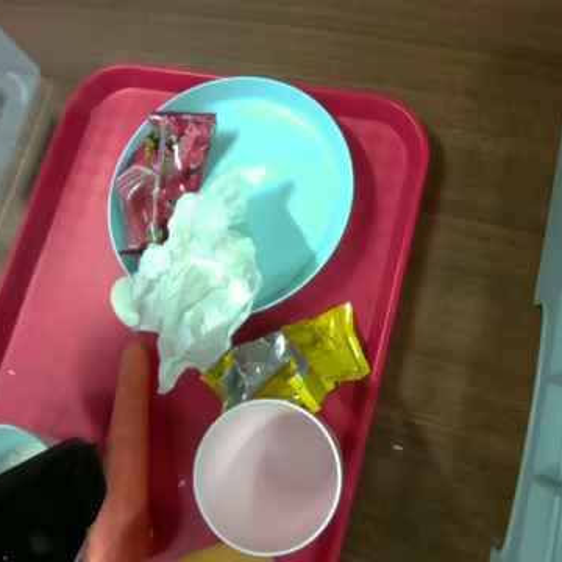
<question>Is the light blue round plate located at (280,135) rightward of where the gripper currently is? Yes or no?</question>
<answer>no</answer>
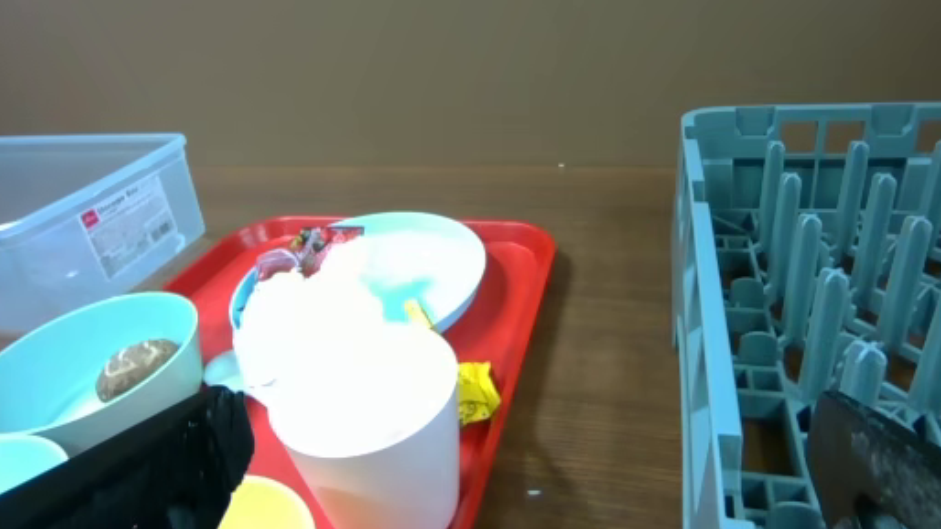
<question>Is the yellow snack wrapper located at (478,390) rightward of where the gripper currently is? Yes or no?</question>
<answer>no</answer>
